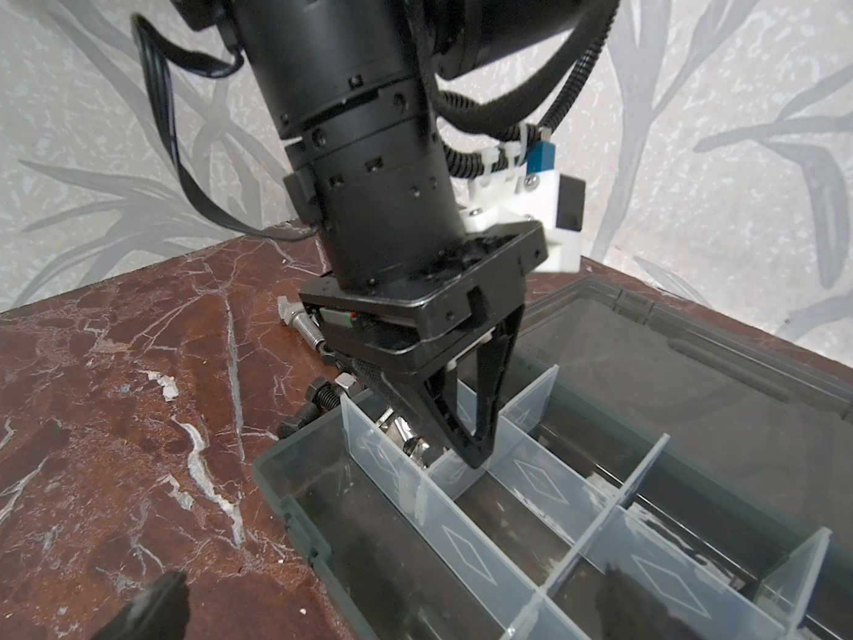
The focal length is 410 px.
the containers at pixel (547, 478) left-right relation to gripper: right
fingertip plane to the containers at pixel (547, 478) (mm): 120
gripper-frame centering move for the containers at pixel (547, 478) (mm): right 94; down 79
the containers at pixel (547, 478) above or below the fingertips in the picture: above
